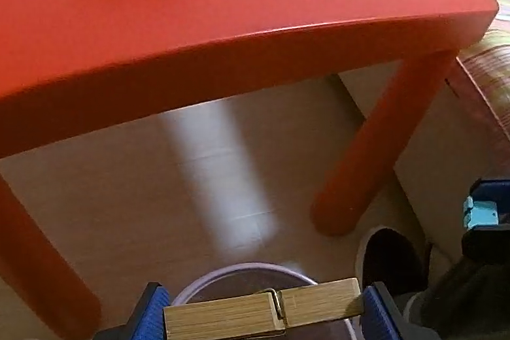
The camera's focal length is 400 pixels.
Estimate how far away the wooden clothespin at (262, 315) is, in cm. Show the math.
Real span ≈ 1.4 cm
Edges: (259, 291), (266, 338)
Apparent span = √((266 - 259)² + (338 - 291)²) = 48 px
Distance from the camera = focal length · real span / apparent span = 400 · 1.4 / 48 = 11.7 cm
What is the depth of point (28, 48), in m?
0.174
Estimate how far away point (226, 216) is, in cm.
68.0
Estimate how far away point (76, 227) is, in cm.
61.3
